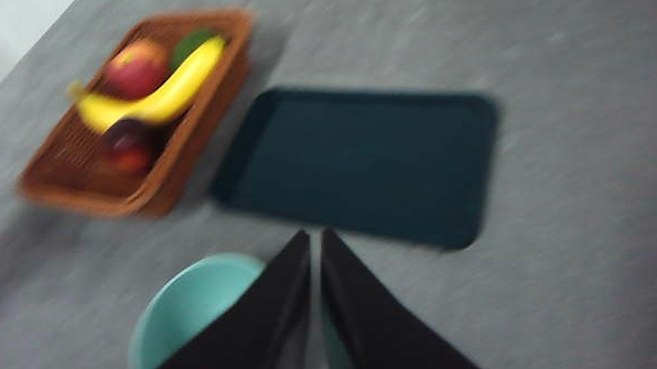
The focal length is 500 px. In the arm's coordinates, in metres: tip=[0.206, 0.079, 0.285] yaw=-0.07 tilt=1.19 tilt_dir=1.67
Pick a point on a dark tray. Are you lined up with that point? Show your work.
Dark tray: pixel (364, 162)
Going straight down, the gripper lands: below the image
Error right in the image ≈ -0.048 m
Error up in the image ≈ 0.239 m
Image right, in the arm's axes = (cos(yaw), sin(yaw)) = (cos(-0.07), sin(-0.07)) = (0.998, -0.070)
Image up, in the arm's axes = (-sin(yaw), cos(yaw)) = (0.070, 0.998)
Move = error right * image right + error up * image up = -0.048 * (0.998, -0.070) + 0.239 * (0.070, 0.998) = (-0.031, 0.242) m
Target = tip + move = (0.206, 0.079) + (-0.031, 0.242) = (0.175, 0.321) m
Length of the move = sqrt((-0.031)^2 + 0.242^2) = 0.244 m
Lined up (within 0.02 m)? 0.244 >= 0.02, so no
